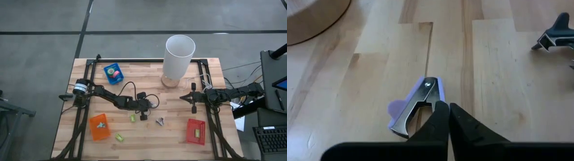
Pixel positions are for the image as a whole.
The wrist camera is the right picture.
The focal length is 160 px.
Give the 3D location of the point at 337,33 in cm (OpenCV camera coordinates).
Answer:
(-11.9, -6.1, 20.4)

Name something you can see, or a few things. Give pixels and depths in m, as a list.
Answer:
- staple remover (416, 106): 0.128 m

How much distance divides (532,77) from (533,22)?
6.9 centimetres

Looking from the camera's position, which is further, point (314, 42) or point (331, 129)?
point (314, 42)

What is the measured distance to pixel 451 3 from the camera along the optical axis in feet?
0.651

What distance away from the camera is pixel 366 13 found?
0.706 feet

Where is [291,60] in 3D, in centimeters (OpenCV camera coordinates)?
(-16.9, -2.4, 19.3)

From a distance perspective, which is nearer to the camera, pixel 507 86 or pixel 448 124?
pixel 448 124

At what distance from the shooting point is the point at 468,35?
0.169 metres

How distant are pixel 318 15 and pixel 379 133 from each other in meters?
0.168

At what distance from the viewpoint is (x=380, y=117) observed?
141mm

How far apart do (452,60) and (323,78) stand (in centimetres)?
14.0

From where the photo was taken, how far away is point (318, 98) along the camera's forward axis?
0.161m

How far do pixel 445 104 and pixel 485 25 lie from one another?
0.382ft

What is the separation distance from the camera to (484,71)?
14.6 centimetres

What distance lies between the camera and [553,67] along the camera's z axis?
0.450 ft

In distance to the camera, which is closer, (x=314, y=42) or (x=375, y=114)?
(x=375, y=114)

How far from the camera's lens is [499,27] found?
0.552ft
